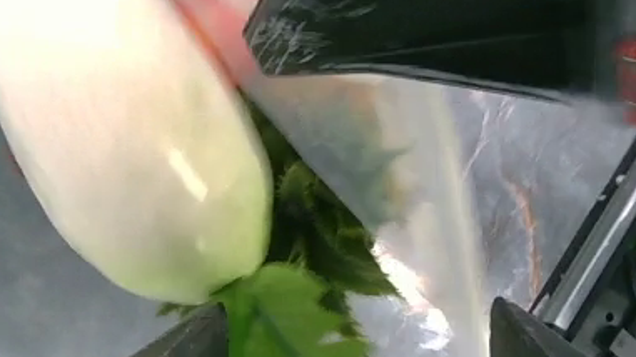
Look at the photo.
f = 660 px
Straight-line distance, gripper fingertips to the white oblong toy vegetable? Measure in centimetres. Around 6.6 cm
